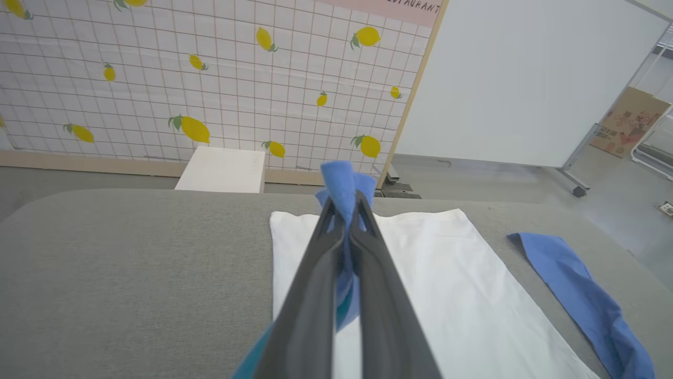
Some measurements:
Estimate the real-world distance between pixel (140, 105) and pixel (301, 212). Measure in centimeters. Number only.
68.0
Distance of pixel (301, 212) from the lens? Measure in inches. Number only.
15.8
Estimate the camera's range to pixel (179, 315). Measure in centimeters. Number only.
25.0
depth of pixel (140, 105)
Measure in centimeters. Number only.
74.1
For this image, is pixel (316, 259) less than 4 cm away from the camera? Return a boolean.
false
